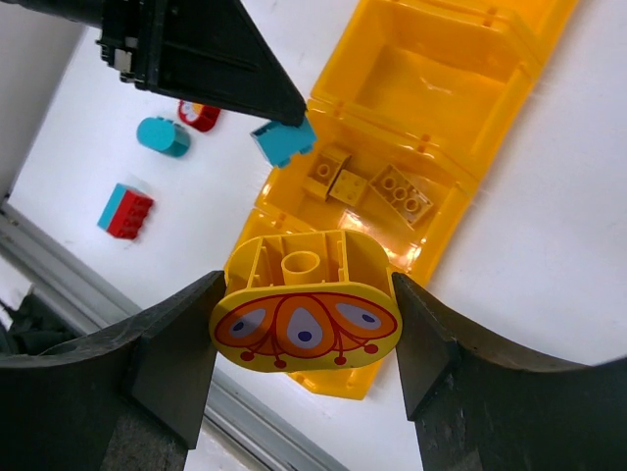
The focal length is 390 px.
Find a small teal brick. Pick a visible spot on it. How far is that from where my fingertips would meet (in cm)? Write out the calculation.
Where the fingertips would meet: at (306, 282), depth ~ 14.9 cm
Small teal brick: at (279, 141), depth ~ 22.5 cm
Forward = object depth - fingertip depth = 22.5 - 14.9 = 7.6 cm
Right of the fingertips ~ -1.9 cm
Down from the fingertips ~ -7.2 cm
Straight-line distance = sqrt(forward**2 + right**2 + down**2) = sqrt(7.6**2 + (-1.9)**2 + (-7.2)**2) = 10.6 cm
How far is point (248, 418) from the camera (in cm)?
44.7
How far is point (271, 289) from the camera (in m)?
0.114
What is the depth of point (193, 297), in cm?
11.3
